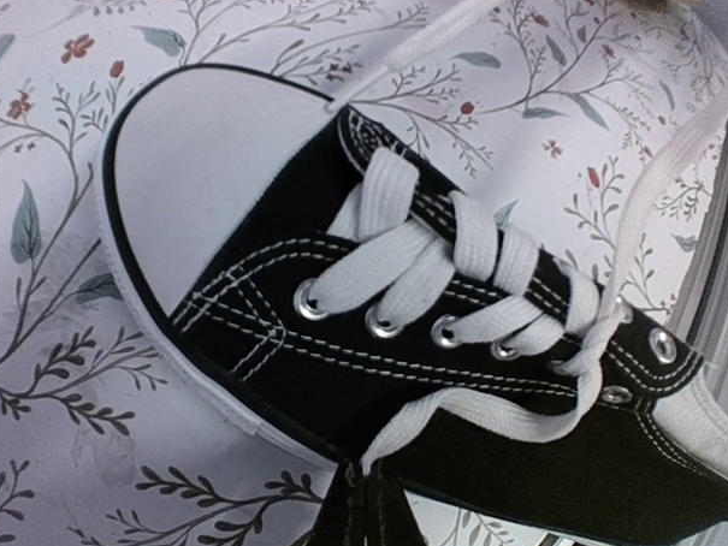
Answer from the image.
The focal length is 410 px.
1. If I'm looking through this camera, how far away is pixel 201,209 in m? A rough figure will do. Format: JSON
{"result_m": 0.09}
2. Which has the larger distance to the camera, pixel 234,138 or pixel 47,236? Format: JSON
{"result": "pixel 47,236"}
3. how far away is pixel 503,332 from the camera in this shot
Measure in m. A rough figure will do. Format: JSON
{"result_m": 0.09}
